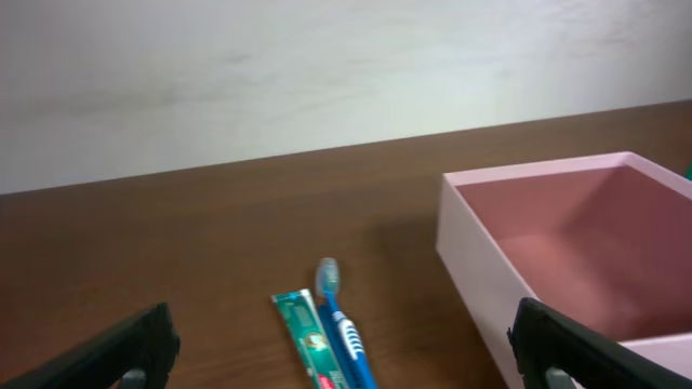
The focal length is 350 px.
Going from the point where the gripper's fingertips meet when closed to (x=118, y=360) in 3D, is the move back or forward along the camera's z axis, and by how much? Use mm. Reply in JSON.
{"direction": "back", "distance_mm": 23}

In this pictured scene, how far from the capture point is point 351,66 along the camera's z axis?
0.572 m

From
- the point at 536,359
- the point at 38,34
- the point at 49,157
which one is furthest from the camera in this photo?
the point at 49,157

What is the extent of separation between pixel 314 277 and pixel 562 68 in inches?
23.86

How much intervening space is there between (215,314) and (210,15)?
41.7 cm

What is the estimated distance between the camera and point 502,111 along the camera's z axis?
66.6 centimetres

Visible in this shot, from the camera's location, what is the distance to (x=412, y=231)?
1.334 feet

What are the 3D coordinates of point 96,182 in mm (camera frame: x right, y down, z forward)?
(-419, -22, 582)

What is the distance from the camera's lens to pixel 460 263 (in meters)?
0.313

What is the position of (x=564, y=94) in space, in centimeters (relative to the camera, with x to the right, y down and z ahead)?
(42.0, -19.4, 67.1)

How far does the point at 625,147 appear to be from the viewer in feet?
1.842

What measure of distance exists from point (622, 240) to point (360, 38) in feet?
1.440

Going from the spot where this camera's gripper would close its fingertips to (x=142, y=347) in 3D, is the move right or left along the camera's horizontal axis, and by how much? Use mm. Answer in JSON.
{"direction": "left", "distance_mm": 46}

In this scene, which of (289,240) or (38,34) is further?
(38,34)

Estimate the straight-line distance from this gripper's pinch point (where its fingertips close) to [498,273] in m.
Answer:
0.181

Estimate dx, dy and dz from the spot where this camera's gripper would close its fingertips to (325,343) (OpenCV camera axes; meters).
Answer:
(-0.015, 0.080, 0.173)

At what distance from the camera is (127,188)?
21.82 inches

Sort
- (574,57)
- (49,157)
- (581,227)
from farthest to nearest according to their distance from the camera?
1. (574,57)
2. (49,157)
3. (581,227)

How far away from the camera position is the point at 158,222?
18.21 inches

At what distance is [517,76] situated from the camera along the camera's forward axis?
0.633 meters

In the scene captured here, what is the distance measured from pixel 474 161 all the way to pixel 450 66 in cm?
17.5

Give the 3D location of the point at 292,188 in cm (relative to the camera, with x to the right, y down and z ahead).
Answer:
(-8.0, -1.0, 51.7)

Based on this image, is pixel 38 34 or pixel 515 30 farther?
pixel 515 30

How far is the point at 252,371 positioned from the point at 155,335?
0.697ft

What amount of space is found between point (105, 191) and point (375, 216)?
431mm

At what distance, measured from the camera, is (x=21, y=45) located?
478 millimetres

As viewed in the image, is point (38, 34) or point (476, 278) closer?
point (476, 278)
